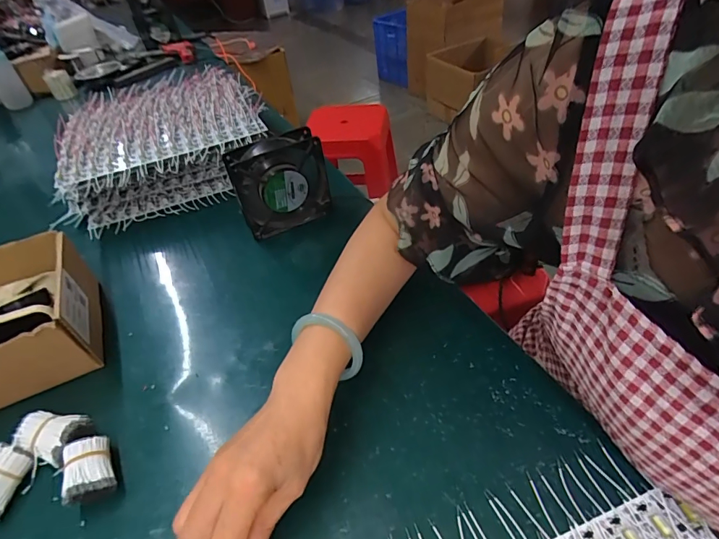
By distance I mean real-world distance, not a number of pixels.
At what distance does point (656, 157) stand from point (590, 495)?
0.247 m

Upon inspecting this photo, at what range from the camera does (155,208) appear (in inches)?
25.55

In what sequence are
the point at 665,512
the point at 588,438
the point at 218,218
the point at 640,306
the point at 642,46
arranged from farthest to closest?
the point at 218,218 > the point at 588,438 > the point at 665,512 > the point at 640,306 > the point at 642,46

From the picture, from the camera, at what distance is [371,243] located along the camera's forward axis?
0.412 metres

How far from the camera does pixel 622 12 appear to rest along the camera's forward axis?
0.654ft

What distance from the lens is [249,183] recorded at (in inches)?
20.31

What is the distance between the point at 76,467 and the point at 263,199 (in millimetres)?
342

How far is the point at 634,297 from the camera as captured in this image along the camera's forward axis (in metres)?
0.224

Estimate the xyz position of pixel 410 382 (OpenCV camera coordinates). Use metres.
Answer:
(0.048, 0.107, 0.393)

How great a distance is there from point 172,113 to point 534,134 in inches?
24.56

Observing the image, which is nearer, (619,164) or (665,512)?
(619,164)

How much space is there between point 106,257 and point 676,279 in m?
0.626

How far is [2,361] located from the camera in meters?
0.378

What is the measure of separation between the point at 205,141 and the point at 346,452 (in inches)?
19.08

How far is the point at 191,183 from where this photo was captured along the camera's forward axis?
0.661 meters

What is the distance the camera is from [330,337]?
346mm

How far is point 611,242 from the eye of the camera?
22.3 cm

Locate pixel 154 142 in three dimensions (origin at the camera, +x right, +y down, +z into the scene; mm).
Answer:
(-305, -189, 616)

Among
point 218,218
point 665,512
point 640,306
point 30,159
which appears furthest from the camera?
point 30,159

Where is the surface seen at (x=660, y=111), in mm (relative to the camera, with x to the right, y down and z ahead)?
(136, -71, 187)

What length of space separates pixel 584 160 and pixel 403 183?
0.188 metres

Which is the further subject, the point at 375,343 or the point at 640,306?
the point at 375,343

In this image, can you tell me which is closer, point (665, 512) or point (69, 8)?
point (665, 512)
